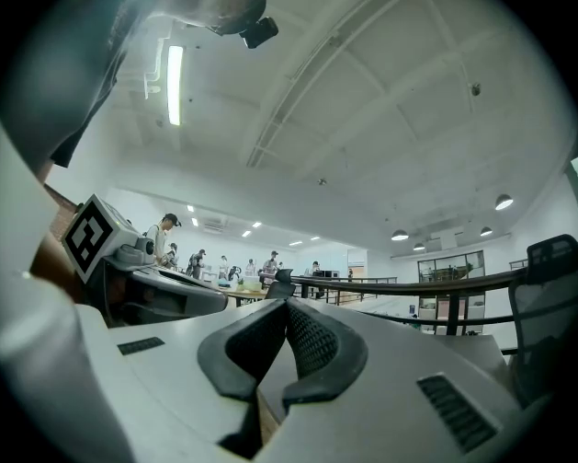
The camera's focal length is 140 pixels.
Please report the distance between the lens and point x=377, y=173. Use m. Leave out the unit.
Answer:
3.14
What depth does the camera see point x=402, y=248 at (m)? Leave out the unit.
Answer:
5.31
Find the distance between point x=280, y=137 and the camera. Use m. Leave out the unit.
Answer:
2.58
Where along the depth axis is point x=384, y=191, counting from the camera (m)? Leave out the unit.
Answer:
3.70
Tell me the distance from the viewpoint to point x=371, y=158. Use m. Leave out the unit.
Answer:
2.77
camera distance: point x=318, y=197 less than point x=194, y=197? Write 1 for yes and 0 for no.
Answer:
0
Could you work out the distance between point x=280, y=137 and point x=194, y=197 (m)? Leave out the unit.
Answer:
2.22
